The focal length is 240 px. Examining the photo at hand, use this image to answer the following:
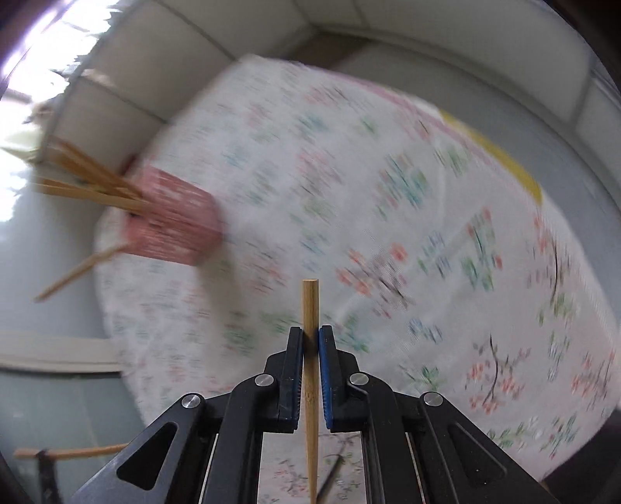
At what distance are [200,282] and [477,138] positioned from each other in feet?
1.01

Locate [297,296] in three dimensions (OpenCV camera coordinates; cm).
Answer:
(-1.2, 1.9, 19.1)

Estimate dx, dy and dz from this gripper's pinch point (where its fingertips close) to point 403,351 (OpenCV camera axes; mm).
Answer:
(60, 17, 17)

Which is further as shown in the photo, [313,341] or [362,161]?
[362,161]

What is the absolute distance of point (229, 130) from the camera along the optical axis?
279 millimetres

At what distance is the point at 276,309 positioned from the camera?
0.20m

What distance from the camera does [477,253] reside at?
0.429 feet

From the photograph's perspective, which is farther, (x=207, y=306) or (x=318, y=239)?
(x=207, y=306)

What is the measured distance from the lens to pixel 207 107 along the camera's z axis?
328 millimetres

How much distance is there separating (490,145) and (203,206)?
10.57 inches

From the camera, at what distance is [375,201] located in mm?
172

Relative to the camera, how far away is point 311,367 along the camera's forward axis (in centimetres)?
11.7

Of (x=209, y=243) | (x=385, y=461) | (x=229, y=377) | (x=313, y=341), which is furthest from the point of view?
(x=209, y=243)

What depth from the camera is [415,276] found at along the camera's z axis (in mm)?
150

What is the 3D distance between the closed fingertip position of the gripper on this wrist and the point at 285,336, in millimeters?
67

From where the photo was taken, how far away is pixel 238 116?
0.909 ft

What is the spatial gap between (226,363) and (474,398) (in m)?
0.22

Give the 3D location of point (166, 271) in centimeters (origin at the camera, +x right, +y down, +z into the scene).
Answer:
(-20.6, -0.2, 29.4)

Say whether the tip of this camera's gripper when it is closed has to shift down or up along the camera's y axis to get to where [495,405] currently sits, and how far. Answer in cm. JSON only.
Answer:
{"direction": "down", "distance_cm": 5.3}

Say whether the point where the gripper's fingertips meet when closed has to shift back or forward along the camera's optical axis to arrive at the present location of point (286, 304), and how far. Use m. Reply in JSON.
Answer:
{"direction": "forward", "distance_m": 0.065}

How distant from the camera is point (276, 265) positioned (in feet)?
0.67

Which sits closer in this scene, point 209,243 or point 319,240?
point 319,240

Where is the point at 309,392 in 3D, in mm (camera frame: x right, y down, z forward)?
(-1, 65, 119)

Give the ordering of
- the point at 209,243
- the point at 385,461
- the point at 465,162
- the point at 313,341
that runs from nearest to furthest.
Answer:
the point at 385,461
the point at 313,341
the point at 465,162
the point at 209,243

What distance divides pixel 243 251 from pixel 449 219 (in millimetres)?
184

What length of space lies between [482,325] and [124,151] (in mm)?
1211

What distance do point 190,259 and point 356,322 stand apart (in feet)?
0.61
